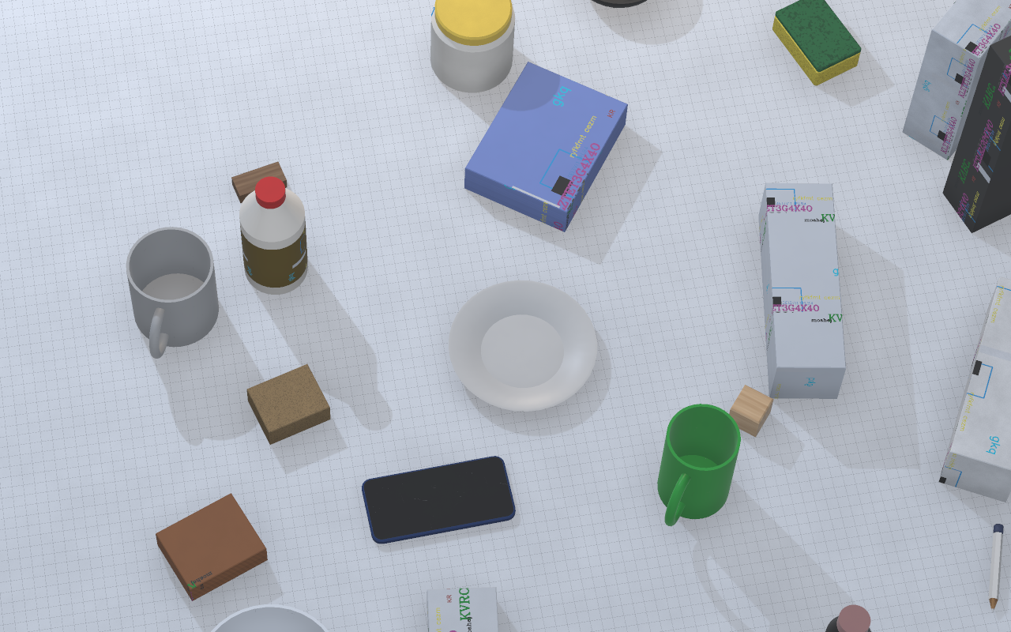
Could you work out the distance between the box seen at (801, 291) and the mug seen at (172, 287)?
65 centimeters

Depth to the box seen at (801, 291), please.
289 centimeters

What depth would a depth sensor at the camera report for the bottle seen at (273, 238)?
285 centimeters

